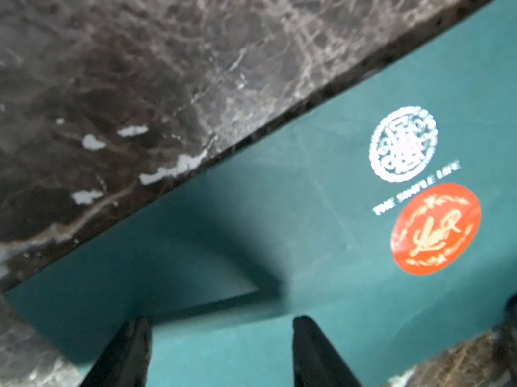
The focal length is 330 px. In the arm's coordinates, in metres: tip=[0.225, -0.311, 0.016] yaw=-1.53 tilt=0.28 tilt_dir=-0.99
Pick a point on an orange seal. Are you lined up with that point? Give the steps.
Orange seal: pixel (438, 223)
Where the gripper would land: (209, 321)
Gap right in the image ~ 0.073 m
Gap up in the image ~ 0.023 m
Image right, in the arm's axes = (cos(yaw), sin(yaw)) = (cos(-1.53), sin(-1.53)) = (0.041, -0.999)
Image up, in the arm's axes = (-sin(yaw), cos(yaw)) = (0.999, 0.041)
Move = gap right * image right + gap up * image up = 0.073 * (0.041, -0.999) + 0.023 * (0.999, 0.041) = (0.026, -0.072) m
Target = tip + move = (0.225, -0.311) + (0.026, -0.072) = (0.251, -0.383) m
Length of the move = sqrt(0.026**2 + (-0.072)**2) = 0.077 m
Lined up (within 0.02 m)? 0.077 >= 0.02, so no
